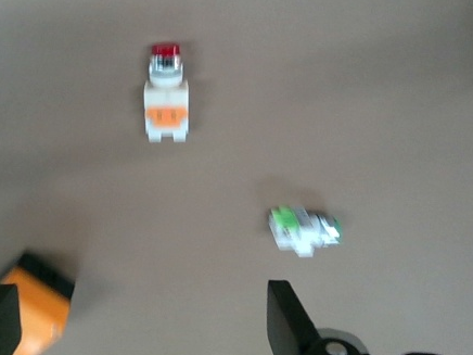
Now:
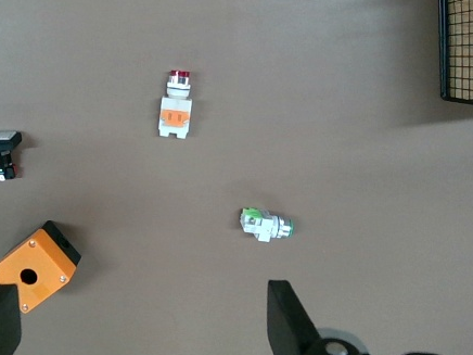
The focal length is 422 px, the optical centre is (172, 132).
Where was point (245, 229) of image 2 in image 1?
[278, 240]
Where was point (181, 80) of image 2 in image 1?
[168, 63]
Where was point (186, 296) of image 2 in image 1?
[209, 308]
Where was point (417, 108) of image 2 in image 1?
out of view
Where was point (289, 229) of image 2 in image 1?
[335, 232]
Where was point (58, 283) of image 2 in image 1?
[49, 337]
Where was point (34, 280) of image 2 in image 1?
hidden
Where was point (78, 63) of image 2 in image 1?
[14, 50]
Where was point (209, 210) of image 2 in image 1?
[229, 214]
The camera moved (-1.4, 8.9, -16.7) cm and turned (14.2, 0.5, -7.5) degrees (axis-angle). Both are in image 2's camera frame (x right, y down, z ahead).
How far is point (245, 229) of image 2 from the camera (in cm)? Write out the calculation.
Same point in image 1: (278, 240)
Lens distortion: small
With the camera's turn undone = (278, 240) rotated by (-14.2, -0.5, 7.5) degrees = (261, 376)
Parallax in y = 376 - 229 = 147 px
Pixels from centre = 376 - 132 = 244 px
Depth = (focal length × move down - pixels from centre × move ahead) / parallax = (422 × 8.9 - 244 × (-16.7)) / 147 = (3755.8 - (-4074.8)) / 147 = 7830.6 / 147 = 53.3 cm
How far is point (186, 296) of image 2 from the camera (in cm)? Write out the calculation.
Same point in image 1: (209, 308)
Lens distortion: small
With the camera's turn undone = (209, 308) rotated by (-14.2, -0.5, 7.5) degrees = (176, 452)
Parallax in y = 452 - 296 = 156 px
Pixels from centre = 452 - 132 = 320 px
Depth = (focal length × move down - pixels from centre × move ahead) / parallax = (422 × 8.9 - 320 × (-16.7)) / 156 = (3755.8 - (-5344)) / 156 = 9099.8 / 156 = 58.3 cm
